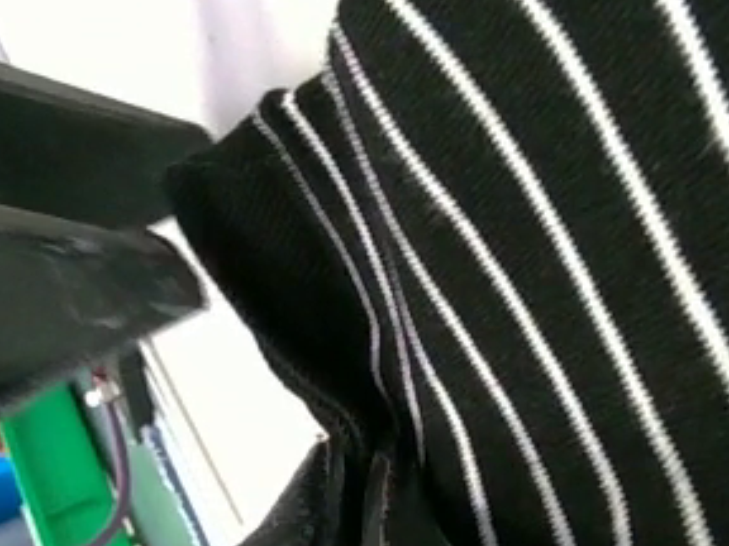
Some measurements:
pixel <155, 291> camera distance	155 millimeters
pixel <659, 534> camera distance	86 millimeters
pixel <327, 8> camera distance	120 millimeters
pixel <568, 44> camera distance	75 millimeters
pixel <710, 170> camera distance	66 millimeters
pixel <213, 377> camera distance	288 millimeters
